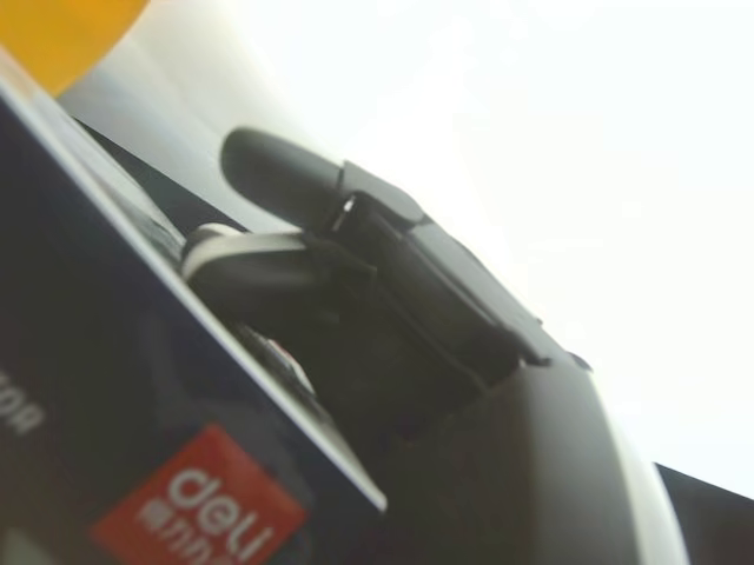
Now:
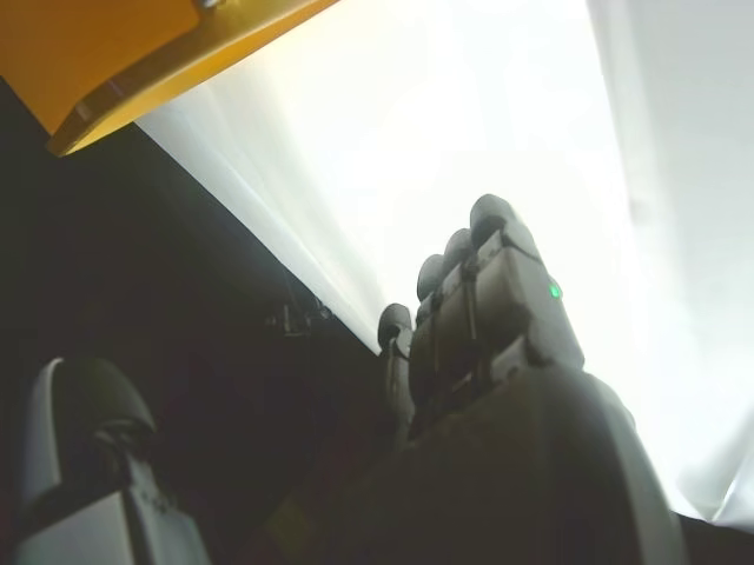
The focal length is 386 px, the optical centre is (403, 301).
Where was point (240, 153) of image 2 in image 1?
[205, 130]
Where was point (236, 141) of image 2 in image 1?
[194, 115]
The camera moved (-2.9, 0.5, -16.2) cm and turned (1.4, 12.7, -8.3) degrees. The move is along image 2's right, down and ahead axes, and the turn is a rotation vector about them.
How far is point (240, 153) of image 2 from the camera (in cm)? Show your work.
Match in image 1: (205, 130)
Lens distortion: small
Without the rotation = (205, 130) rotated by (-1.4, -12.7, 8.3) degrees = (117, 80)
Disparity in x = 117 - 240 = -123 px
Pixels from centre = 117 - 403 = -286 px
Depth = (focal length * move right - pixels from centre * move ahead) / disparity = (386 * (-2.9) - (-286) * (-16.2)) / (-123) = (-1119.4 - 4633.2) / (-123) = -5752.6 / (-123) = 46.8 cm
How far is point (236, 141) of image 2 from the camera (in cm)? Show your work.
Match in image 1: (194, 115)
Lens distortion: small
Without the rotation = (194, 115) rotated by (-1.4, -12.7, 8.3) degrees = (106, 60)
Disparity in x = 106 - 236 = -130 px
Pixels from centre = 106 - 403 = -297 px
Depth = (focal length * move right - pixels from centre * move ahead) / disparity = (386 * (-2.9) - (-297) * (-16.2)) / (-130) = (-1119.4 - 4811.4) / (-130) = -5930.8 / (-130) = 45.6 cm
